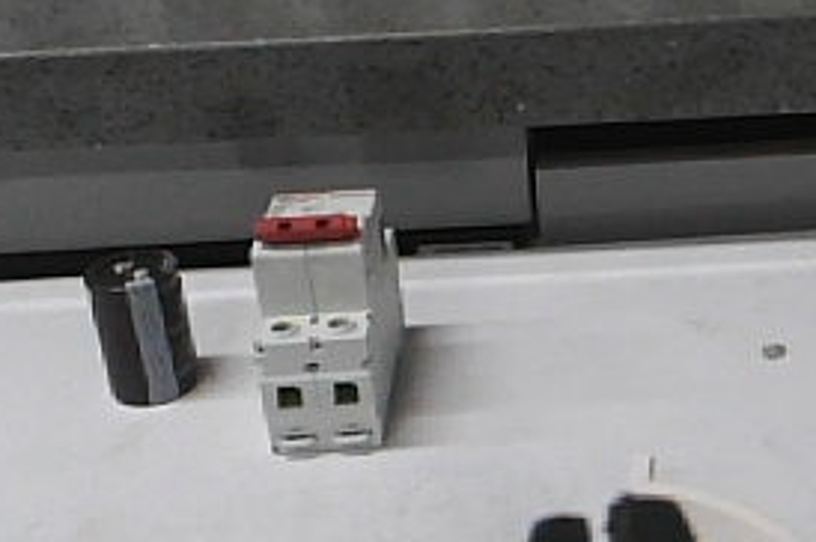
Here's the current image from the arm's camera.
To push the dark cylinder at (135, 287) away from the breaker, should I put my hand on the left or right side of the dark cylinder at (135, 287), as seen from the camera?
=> Right
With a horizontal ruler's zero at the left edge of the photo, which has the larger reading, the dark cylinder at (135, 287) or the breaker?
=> The breaker
